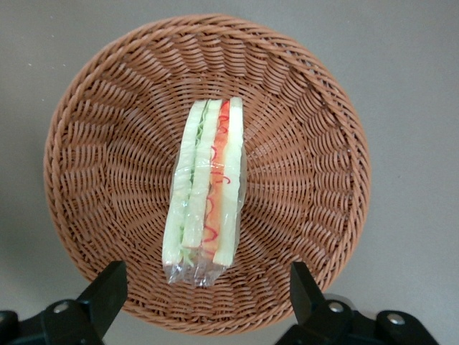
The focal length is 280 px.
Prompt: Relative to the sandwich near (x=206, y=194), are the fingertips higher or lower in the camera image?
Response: lower

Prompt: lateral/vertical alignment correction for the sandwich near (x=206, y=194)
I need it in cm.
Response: left by 0.5 centimetres, up by 3.4 centimetres

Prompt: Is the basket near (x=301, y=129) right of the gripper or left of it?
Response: right

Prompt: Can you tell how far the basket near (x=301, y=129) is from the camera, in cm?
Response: 27.6 centimetres

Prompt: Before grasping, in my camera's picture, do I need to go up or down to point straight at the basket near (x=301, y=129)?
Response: up

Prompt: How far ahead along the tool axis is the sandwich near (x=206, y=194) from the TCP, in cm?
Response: 3.9 centimetres

